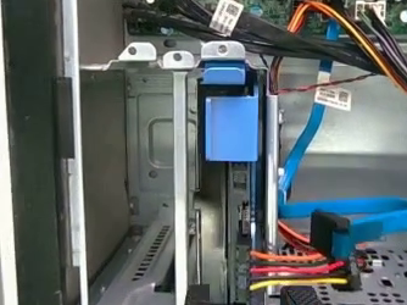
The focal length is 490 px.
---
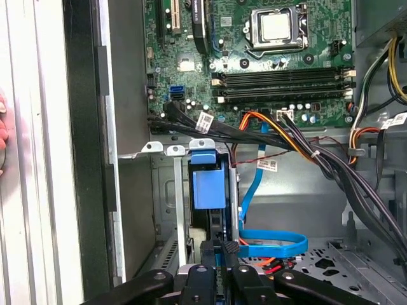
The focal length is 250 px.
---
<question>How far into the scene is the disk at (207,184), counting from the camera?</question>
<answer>172 mm</answer>
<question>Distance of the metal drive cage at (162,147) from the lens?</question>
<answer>172 mm</answer>
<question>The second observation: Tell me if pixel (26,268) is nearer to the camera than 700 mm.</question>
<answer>Yes</answer>
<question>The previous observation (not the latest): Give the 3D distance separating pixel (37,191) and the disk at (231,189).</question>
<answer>78 mm</answer>
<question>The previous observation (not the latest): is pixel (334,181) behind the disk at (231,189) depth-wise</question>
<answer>Yes</answer>
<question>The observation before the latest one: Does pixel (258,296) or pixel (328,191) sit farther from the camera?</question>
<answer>Pixel (328,191)</answer>
